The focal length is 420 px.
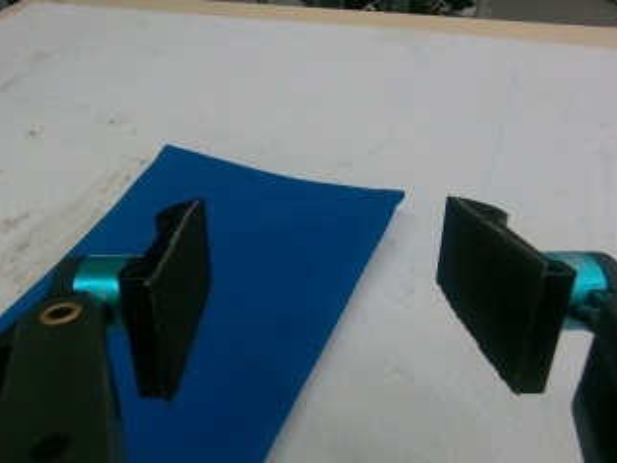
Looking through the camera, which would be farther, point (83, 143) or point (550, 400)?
point (83, 143)

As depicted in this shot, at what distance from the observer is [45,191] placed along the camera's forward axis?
300 mm

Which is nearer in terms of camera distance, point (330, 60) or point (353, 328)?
point (353, 328)

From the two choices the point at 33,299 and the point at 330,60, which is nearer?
the point at 33,299

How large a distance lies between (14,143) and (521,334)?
410mm

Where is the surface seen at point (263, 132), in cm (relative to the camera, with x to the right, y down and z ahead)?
(-3.5, -7.6, 32.0)

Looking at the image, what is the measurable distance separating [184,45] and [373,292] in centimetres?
35.6

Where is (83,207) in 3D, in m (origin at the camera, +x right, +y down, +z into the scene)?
(-0.158, -0.017, 0.285)

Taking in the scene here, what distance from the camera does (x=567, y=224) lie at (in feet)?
0.773

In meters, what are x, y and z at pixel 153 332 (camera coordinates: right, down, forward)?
(-0.027, 0.018, 0.072)

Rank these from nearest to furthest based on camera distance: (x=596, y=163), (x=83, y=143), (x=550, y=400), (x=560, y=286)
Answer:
(x=560, y=286) → (x=550, y=400) → (x=596, y=163) → (x=83, y=143)

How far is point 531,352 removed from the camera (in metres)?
0.079

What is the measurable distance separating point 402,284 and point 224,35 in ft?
1.152

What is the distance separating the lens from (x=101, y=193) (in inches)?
11.49

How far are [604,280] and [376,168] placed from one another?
20.7cm

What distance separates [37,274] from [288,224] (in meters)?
0.158

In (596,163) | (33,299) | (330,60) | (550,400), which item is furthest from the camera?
(330,60)

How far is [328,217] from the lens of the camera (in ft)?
0.808

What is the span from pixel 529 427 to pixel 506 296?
12.0 cm

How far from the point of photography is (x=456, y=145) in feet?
0.941

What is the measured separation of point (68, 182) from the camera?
0.305m

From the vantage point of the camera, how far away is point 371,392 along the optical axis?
0.186 metres

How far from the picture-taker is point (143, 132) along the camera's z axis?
13.29 inches
